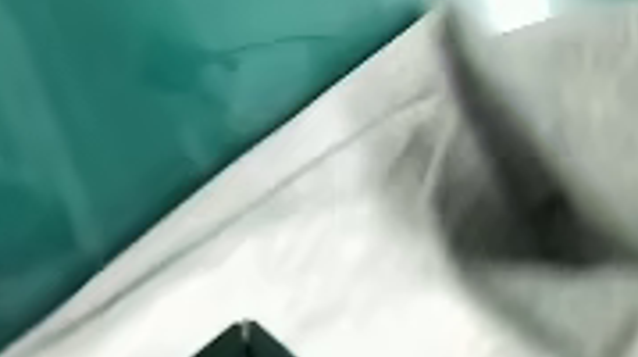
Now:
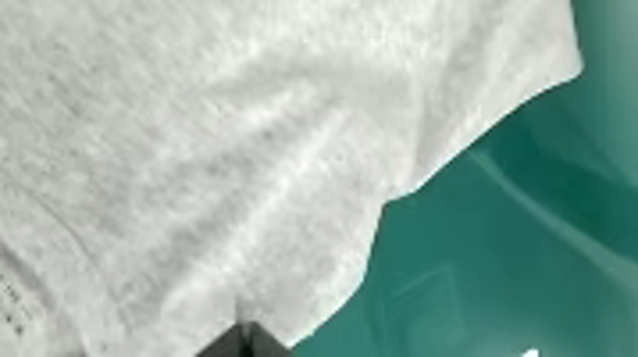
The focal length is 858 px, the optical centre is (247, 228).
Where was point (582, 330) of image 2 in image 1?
out of view
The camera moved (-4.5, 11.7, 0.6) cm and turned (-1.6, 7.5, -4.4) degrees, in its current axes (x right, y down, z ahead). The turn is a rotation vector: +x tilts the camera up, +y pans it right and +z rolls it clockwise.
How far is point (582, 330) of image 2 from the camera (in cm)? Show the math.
Same point in image 1: out of view, so can't triangulate
Depth by eye ≈ 47.0 cm
